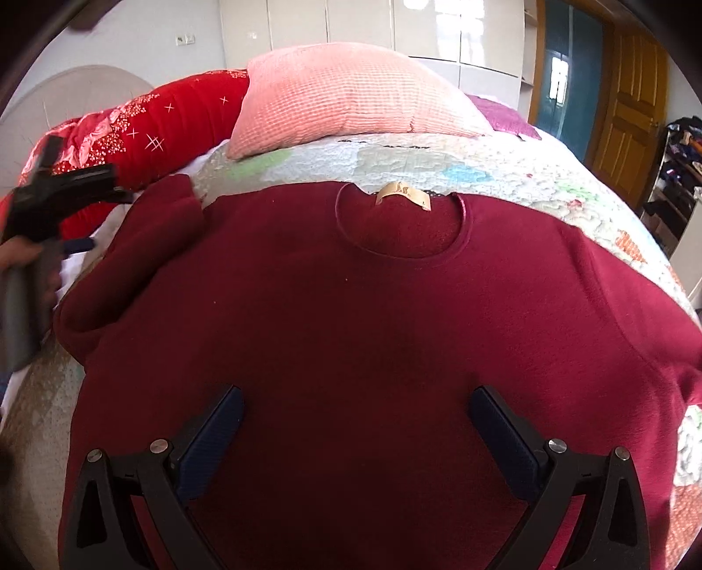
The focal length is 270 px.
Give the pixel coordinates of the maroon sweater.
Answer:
[351,316]

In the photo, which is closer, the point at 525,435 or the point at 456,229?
the point at 525,435

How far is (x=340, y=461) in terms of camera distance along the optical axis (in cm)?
9.2

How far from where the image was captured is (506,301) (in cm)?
13.1

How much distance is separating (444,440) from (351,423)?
3.8cm

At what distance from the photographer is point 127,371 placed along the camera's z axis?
0.347 feet

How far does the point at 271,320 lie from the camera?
131mm

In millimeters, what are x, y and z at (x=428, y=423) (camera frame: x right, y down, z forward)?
(30, 45, 99)

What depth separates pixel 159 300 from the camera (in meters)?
0.14

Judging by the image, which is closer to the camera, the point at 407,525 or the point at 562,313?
the point at 407,525

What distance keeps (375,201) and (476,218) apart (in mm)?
80

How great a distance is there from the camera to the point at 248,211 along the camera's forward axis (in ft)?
0.62

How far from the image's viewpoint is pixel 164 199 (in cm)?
24.7

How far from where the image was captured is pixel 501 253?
0.511ft

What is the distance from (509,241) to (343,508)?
0.608 feet

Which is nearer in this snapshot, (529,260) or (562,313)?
(562,313)

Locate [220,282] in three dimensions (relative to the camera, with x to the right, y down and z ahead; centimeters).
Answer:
(-7.8, -1.7, 14.6)

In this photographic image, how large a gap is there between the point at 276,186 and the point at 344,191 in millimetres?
59
